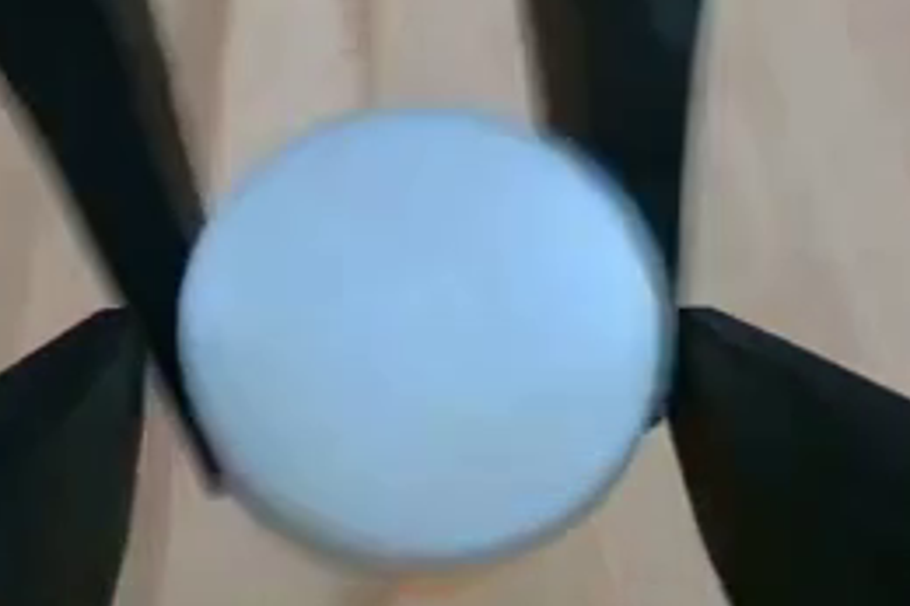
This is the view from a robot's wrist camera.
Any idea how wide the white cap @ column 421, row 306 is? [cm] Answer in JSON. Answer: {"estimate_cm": 4.5}
